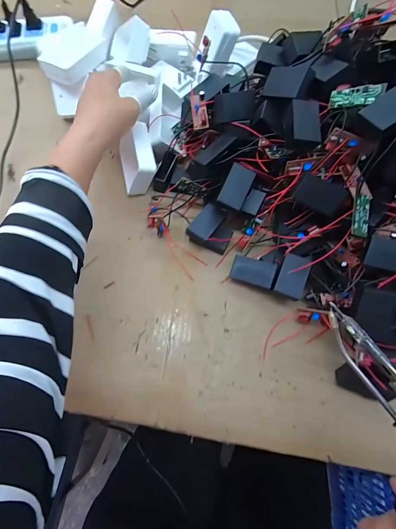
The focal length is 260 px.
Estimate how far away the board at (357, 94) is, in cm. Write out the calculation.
Edges: (329, 99), (385, 92)
True size ≈ 5.5 cm
Size in the image = sqrt((385 - 329)^2 + (99 - 92)^2) = 56 px
Distance = focal length * true size / size in the image = 260 * 5.5 / 56 = 25.5 cm
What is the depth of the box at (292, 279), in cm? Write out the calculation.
Edges: (300, 256), (286, 296)
True size ≈ 4.7 cm
Size in the image = sqrt((300 - 286)^2 + (296 - 256)^2) = 42 px
Distance = focal length * true size / size in the image = 260 * 4.7 / 42 = 29.1 cm
